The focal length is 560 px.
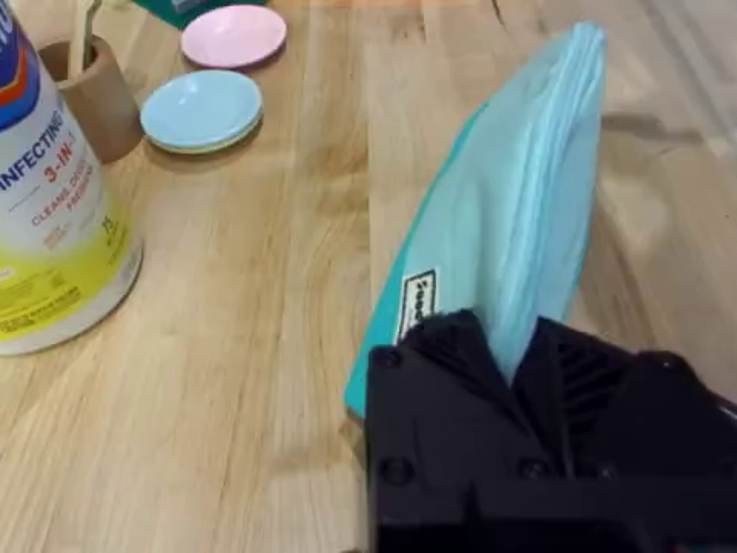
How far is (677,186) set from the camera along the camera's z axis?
327 mm

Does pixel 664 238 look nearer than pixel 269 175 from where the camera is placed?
Yes

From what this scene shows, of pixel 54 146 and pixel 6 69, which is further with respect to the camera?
pixel 54 146

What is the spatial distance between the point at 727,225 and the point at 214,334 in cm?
28.1

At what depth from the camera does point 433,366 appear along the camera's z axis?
0.525 feet

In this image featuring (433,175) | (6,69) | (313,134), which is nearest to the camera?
(6,69)

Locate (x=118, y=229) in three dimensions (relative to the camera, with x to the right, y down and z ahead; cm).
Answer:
(-12.6, -2.4, 28.1)

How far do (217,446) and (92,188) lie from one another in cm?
13.2

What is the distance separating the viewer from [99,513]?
23.3 cm

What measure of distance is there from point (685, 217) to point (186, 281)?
27.7 cm

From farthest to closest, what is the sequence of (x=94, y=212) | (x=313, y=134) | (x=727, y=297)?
(x=313, y=134) > (x=727, y=297) > (x=94, y=212)

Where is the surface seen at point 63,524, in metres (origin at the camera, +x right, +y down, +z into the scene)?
(-0.128, 0.104, 0.231)

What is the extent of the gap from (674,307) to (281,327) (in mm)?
196

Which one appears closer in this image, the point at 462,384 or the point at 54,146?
the point at 462,384

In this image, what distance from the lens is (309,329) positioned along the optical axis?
11.07 inches

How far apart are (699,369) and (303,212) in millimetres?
218

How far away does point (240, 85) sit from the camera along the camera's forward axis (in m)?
0.379

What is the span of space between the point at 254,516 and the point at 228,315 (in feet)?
0.333

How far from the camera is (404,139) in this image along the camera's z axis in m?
0.360

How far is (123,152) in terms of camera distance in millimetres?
361

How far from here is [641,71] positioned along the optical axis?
0.391 meters

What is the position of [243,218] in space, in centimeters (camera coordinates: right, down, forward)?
(-7.3, -3.4, 32.6)

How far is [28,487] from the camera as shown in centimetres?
24.0
